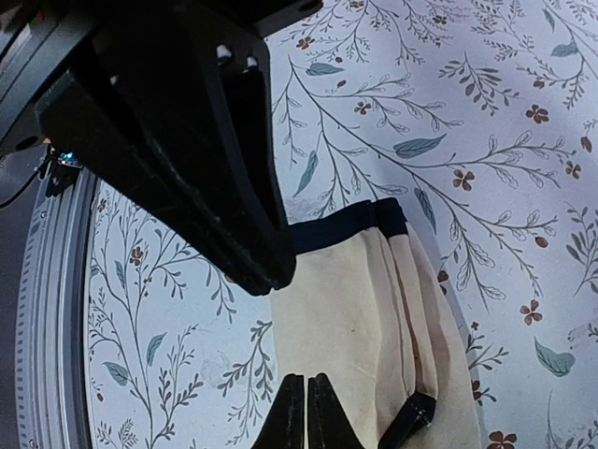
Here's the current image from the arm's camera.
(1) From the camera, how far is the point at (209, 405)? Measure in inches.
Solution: 6.4
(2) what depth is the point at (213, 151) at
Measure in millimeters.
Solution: 63
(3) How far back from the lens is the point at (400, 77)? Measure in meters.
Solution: 0.211
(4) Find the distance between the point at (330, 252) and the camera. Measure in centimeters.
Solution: 15.8
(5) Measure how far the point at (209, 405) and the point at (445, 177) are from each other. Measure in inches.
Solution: 7.6
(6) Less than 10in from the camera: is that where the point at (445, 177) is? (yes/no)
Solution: yes
